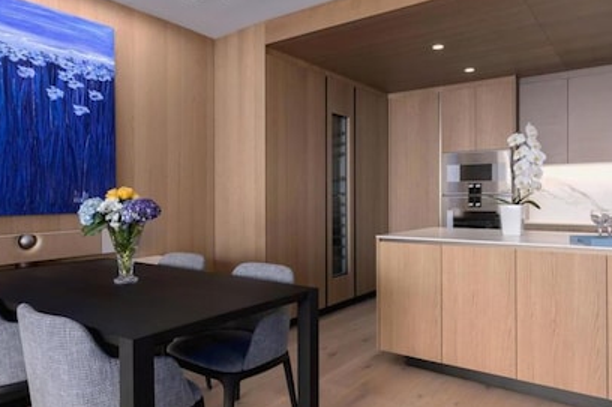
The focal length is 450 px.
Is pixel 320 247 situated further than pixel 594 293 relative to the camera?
Yes

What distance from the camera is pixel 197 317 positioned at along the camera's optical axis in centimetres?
164

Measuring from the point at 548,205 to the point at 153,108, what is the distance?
4033mm

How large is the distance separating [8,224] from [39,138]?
58 cm

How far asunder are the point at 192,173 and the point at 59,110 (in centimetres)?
117

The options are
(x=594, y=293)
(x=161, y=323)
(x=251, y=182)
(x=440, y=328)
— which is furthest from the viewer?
(x=251, y=182)

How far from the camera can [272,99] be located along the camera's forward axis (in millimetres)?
3846

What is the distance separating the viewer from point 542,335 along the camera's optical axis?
2461 mm

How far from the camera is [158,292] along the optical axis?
6.89 feet

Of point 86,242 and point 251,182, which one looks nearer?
point 86,242

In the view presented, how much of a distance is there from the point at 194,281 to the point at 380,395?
1.32m

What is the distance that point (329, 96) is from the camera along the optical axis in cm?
444

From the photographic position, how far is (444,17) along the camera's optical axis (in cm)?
301

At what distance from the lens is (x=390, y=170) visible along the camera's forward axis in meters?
5.30

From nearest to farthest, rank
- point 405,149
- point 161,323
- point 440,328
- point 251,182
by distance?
point 161,323
point 440,328
point 251,182
point 405,149

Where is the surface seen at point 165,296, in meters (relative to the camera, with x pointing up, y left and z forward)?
(-0.40, 0.60, 2.00)

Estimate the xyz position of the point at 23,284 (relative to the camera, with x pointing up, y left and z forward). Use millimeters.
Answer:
(-401, 1399, 2338)

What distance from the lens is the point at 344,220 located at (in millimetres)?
4724

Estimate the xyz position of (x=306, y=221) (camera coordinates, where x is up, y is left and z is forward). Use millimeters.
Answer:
(-167, -20, 4225)

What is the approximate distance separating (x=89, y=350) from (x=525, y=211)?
14.1ft

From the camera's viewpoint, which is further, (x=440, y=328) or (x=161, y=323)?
(x=440, y=328)

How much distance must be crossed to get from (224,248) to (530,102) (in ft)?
11.3

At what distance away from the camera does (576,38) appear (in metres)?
3.37
